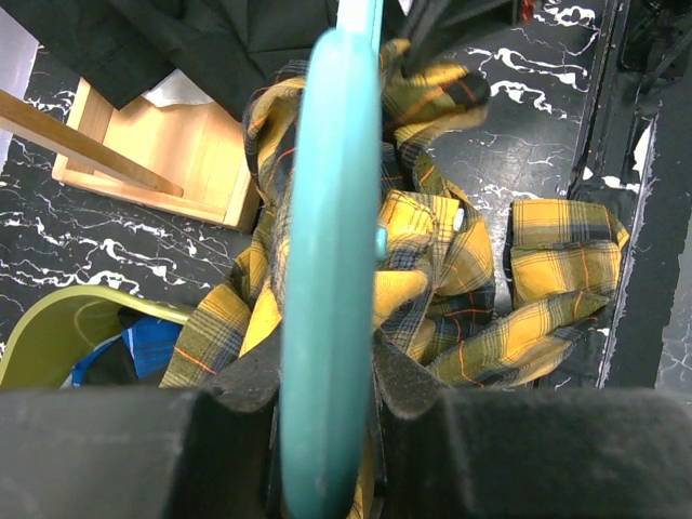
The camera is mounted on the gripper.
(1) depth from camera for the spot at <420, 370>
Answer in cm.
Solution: Depth: 8.9 cm.
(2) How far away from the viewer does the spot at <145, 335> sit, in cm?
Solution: Close to 40.7 cm.
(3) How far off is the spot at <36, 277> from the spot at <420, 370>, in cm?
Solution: Approximately 60.2 cm.
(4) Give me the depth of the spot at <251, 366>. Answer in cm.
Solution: Roughly 9.2 cm from the viewpoint.
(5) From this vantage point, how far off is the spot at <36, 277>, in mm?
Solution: Close to 536 mm.
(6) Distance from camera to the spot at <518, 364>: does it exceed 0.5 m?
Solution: no
